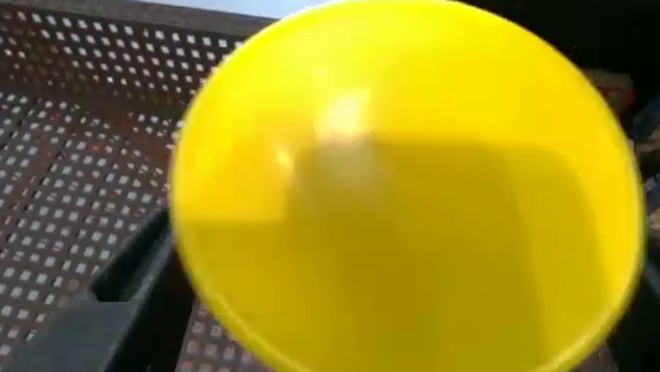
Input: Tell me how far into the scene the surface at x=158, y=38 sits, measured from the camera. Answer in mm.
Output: Roughly 280mm.
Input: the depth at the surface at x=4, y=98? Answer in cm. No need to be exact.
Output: Roughly 33cm.
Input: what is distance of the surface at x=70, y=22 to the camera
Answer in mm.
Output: Roughly 282mm.
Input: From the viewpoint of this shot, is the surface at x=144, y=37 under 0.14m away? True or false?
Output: False.
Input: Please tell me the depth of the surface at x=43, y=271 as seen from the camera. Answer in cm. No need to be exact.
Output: Roughly 27cm.
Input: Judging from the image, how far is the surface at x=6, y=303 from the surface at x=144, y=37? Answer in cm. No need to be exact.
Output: Roughly 18cm.
